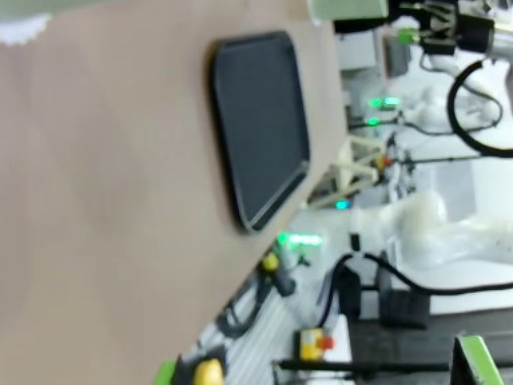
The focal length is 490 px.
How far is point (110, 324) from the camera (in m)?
0.40
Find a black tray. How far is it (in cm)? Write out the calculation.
Location: (257, 91)
Edge pixels: (248, 38), (275, 211)
Span in pixels = sqrt((275 - 248)**2 + (211 - 38)**2) = 175 px
Actual span ~ 25.9 cm
Distance from the camera = focal length * actual span / span in pixels = 490 * 25.9 / 175 = 72.5 cm
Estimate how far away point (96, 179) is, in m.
0.39
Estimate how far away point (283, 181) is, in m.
0.77
